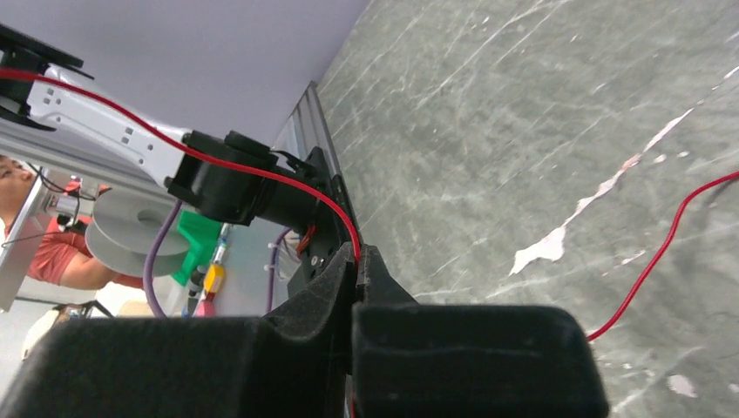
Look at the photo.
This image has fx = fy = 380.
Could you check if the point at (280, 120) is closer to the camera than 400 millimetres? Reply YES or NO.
NO
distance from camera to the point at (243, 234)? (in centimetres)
67.5
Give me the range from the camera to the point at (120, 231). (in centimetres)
70.4
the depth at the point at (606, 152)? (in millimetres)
195
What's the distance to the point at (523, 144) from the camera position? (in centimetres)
24.1
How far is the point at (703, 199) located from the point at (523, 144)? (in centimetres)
10.3
